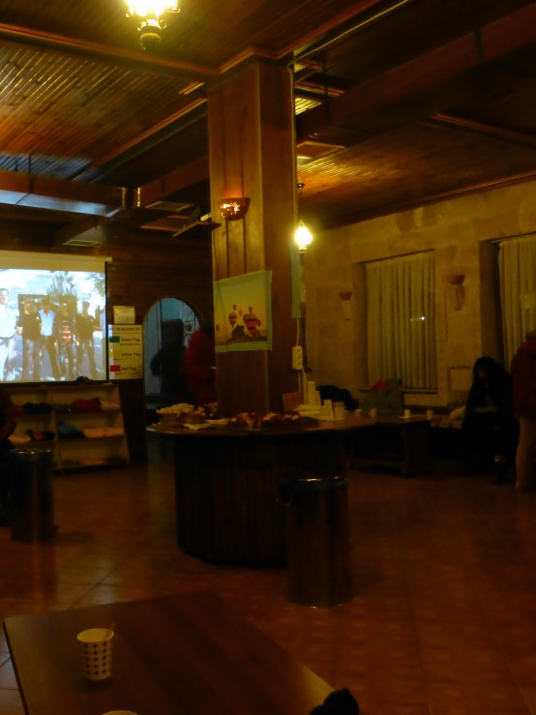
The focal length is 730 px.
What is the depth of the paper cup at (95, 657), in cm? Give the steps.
Edge pixels: (95, 627), (95, 681)
Physical size ≈ 14.0 cm
Size in pixels = 681 − 627 = 54 px
Depth = focal length × physical size / size in pixels = 730 × 14.0 / 54 = 189.3 cm
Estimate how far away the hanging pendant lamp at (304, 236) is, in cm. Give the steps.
Edge pixels: (303, 222), (302, 251)
Physical size ≈ 31.0 cm
Size in pixels = √((303 − 302)² + (251 − 222)²) = 29 px
Depth = focal length × physical size / size in pixels = 730 × 31.0 / 29 = 780.3 cm
